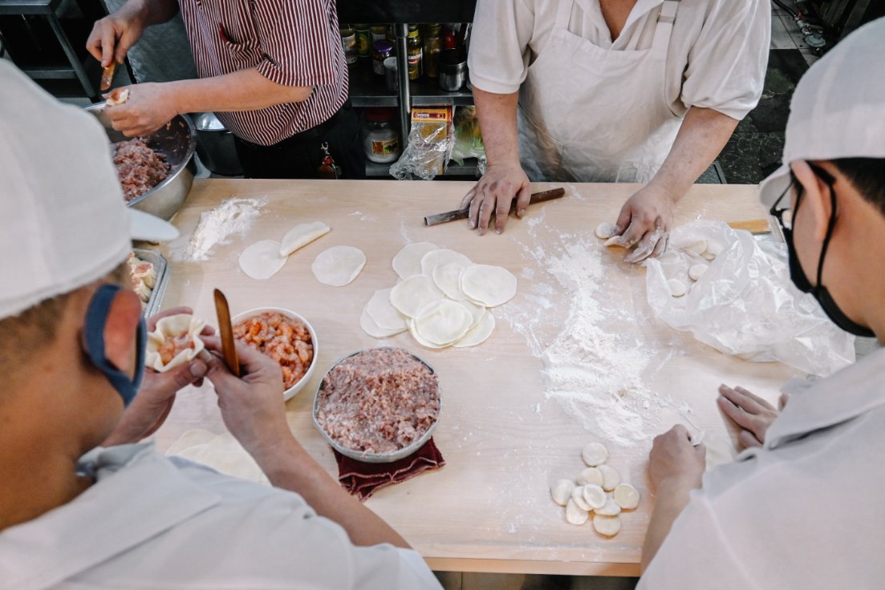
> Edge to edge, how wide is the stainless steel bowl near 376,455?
About 17.5 centimetres.
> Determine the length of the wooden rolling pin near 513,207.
About 28.1 centimetres.
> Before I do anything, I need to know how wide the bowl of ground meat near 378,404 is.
About 19.1 centimetres.
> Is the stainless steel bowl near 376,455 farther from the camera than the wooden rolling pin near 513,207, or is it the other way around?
The wooden rolling pin.
